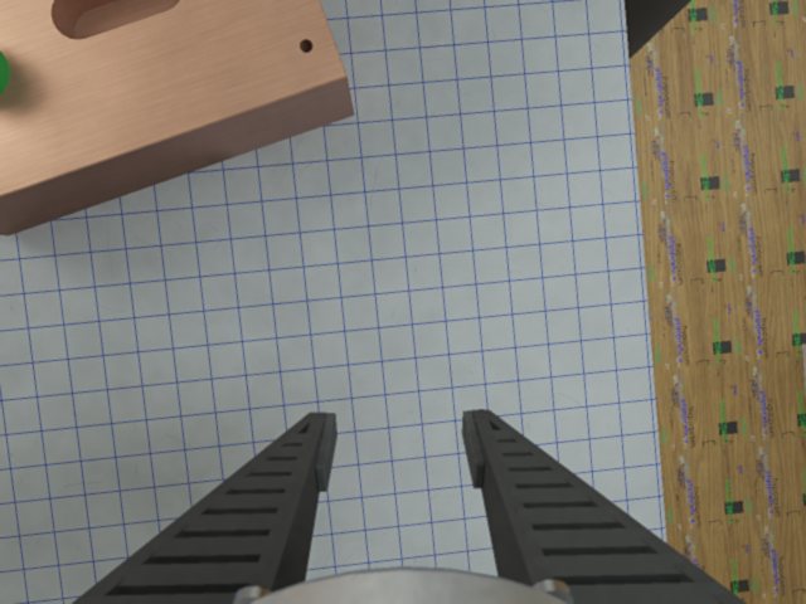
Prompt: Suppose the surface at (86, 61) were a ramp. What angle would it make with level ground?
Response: about 0°

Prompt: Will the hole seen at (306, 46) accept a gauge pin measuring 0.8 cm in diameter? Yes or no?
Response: no

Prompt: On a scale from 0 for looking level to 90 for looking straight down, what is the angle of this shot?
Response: about 87°

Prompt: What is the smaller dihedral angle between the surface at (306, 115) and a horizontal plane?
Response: about 90°

